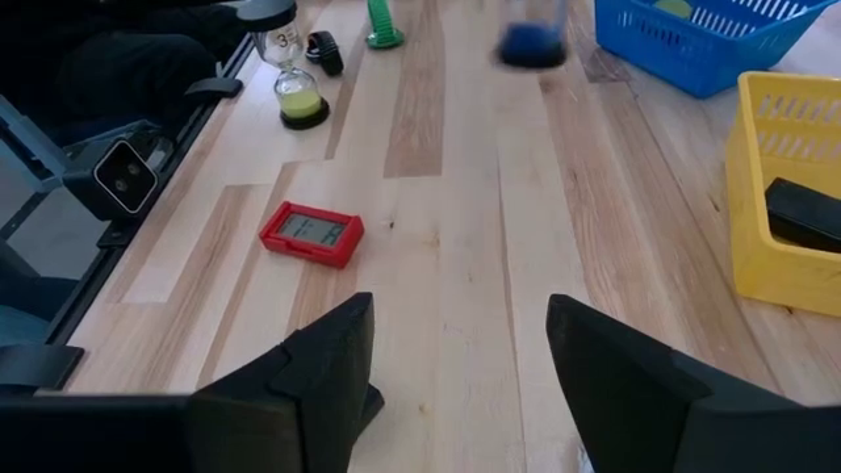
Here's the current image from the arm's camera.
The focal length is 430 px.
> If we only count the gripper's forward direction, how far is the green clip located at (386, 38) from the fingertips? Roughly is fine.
approx. 0.42 meters
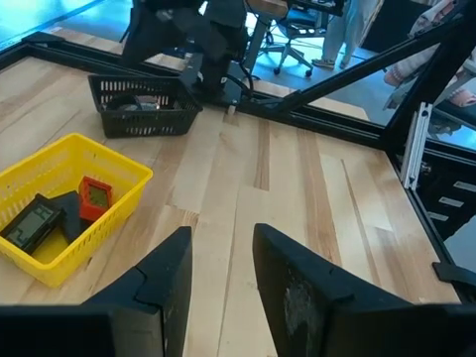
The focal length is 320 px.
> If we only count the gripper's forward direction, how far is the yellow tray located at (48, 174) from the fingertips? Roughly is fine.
approx. 0.24 meters
